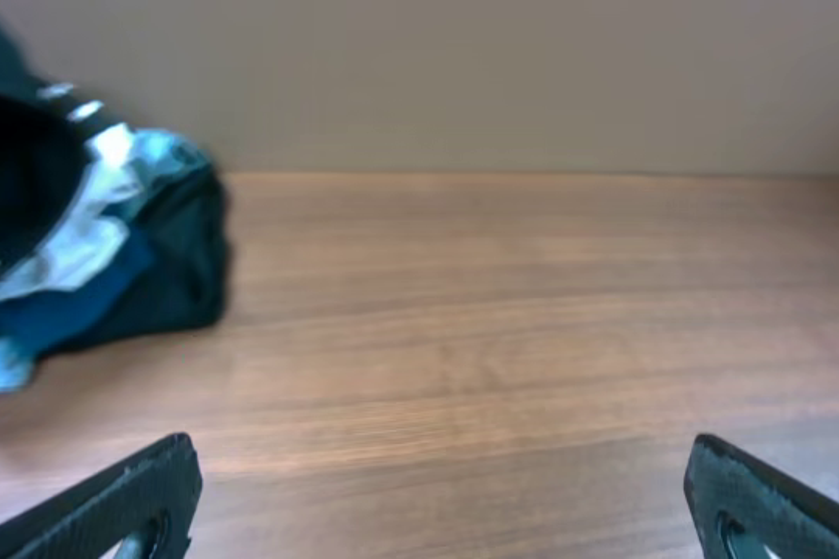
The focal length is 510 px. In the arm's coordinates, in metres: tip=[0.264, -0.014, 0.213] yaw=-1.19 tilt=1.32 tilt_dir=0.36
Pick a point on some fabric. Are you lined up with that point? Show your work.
Fabric: pixel (16, 146)
Going straight down, the gripper lands: below the image
Error right in the image: about -0.265 m
Error up in the image: about 0.241 m
Image right, in the arm's axes = (cos(yaw), sin(yaw)) = (cos(-1.19), sin(-1.19)) = (0.372, -0.928)
Image up, in the arm's axes = (-sin(yaw), cos(yaw)) = (0.928, 0.372)
Move = error right * image right + error up * image up = -0.265 * (0.372, -0.928) + 0.241 * (0.928, 0.372) = (0.125, 0.336) m
New position = tip + move = (0.264, -0.014) + (0.125, 0.336) = (0.389, 0.322) m
Distance to move = sqrt(0.125^2 + 0.336^2) = 0.358 m
Lined up (within 0.02 m)? 0.358 >= 0.02, so no
